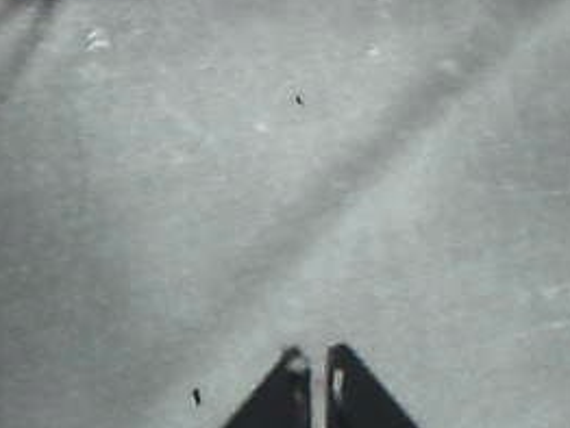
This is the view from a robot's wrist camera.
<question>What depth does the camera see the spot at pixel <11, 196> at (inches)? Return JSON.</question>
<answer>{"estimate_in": 13.1}</answer>
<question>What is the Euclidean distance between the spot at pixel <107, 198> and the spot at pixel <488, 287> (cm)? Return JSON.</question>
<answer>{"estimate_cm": 14.7}</answer>
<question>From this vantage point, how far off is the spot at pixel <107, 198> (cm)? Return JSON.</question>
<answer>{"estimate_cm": 34.4}</answer>
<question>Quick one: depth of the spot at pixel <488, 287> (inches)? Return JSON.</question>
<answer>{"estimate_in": 14.8}</answer>
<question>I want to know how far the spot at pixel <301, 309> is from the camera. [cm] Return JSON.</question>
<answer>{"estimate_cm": 35.0}</answer>
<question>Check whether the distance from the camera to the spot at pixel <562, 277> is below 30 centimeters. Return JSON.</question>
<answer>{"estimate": false}</answer>
